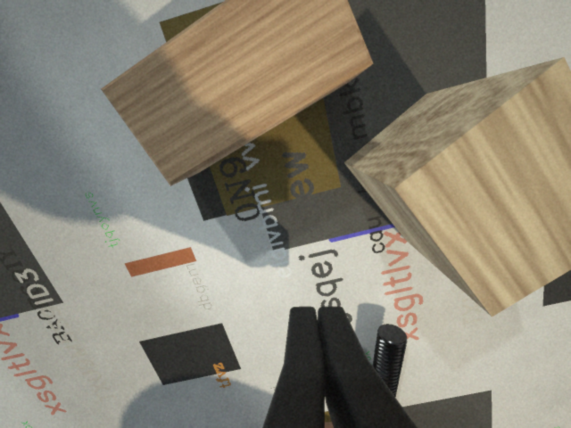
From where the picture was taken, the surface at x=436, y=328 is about 0.121 meters away.
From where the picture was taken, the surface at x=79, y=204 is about 0.101 meters away.
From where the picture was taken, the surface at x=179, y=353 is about 0.125 meters away.
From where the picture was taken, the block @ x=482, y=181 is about 0.053 meters away.
